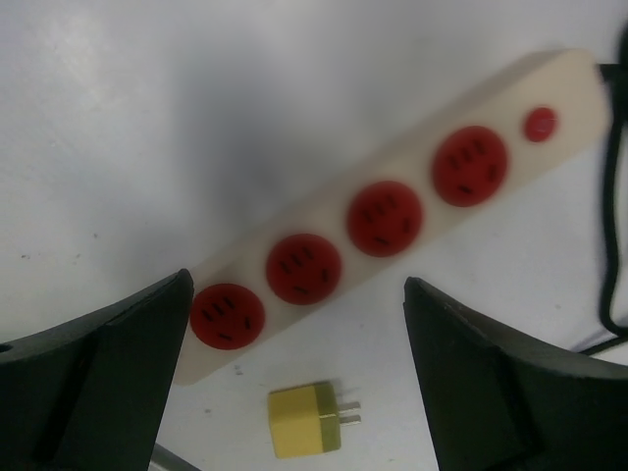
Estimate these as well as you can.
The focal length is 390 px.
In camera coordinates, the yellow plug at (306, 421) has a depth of 238 millimeters.
